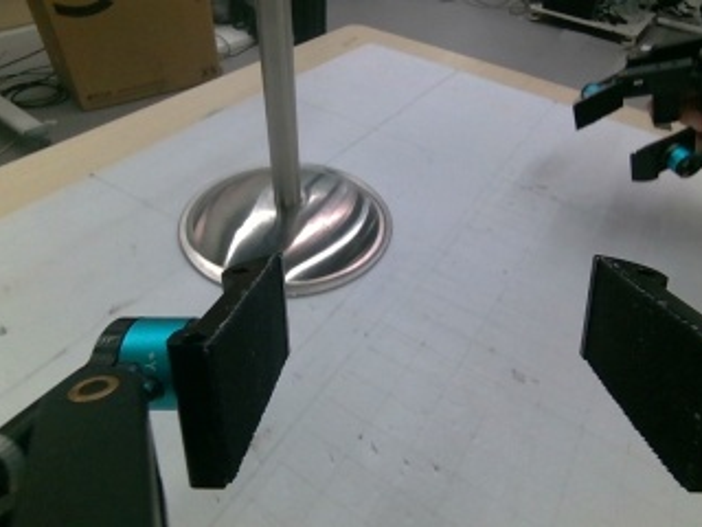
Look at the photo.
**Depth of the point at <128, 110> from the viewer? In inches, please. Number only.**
67.4

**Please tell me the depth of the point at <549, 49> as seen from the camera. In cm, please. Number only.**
254.5

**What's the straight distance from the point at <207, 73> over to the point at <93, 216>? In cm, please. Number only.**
174.1

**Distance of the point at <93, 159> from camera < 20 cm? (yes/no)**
No

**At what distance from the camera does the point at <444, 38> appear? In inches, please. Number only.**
100.4

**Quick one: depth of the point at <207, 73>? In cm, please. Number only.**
189.1

